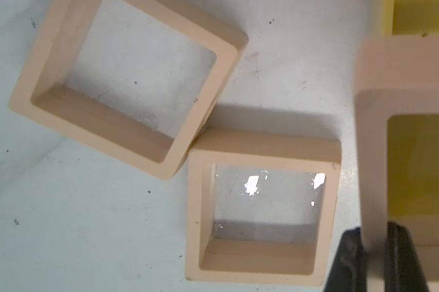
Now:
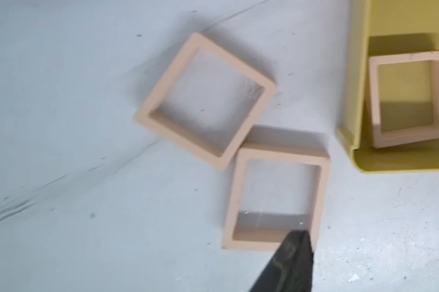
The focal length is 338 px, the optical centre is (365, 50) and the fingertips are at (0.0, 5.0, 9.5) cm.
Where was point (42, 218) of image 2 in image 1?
out of view
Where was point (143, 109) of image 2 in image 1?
[21, 92]
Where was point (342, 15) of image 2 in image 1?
out of view
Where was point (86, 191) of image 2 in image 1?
out of view
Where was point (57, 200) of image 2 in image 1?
out of view
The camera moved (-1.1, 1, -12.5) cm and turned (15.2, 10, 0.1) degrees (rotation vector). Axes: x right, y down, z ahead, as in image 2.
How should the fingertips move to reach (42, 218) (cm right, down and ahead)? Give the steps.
Match in image 1: out of view, so can't triangulate
Depth: about 22.7 cm
Right of the camera: about -21.8 cm
Down from the camera: about 10.6 cm
From the fingertips = (right, down, depth) - fingertips = (-21.8, 10.6, 22.7) - (0.0, 5.0, 9.5) = (-21.8, 5.6, 13.2) cm
Would the fingertips close on that exact spot? no
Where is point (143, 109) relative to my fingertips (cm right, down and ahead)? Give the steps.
Match in image 1: (21, 92)
Lens distortion: small
Corrected for the turn = (21, 92) rotated by (-15.2, -10, -0.1) degrees = (-168, 214)
Disparity in x = -168 - 143 = -311 px
Pixels from centre = -168 - 365 = -533 px
Depth = (focal length * move right - pixels from centre * move ahead) / disparity = (338 * (-1.1) - (-533) * (-12.5)) / (-311) = (-371.8 - 6662.5) / (-311) = -7034.3 / (-311) = 22.6 cm
Right of the camera: about -14.9 cm
Down from the camera: about 3.7 cm
From the fingertips = (right, down, depth) - fingertips = (-14.9, 3.7, 22.6) - (0.0, 5.0, 9.5) = (-14.9, -1.3, 13.1) cm
Would the fingertips close on that exact spot? no
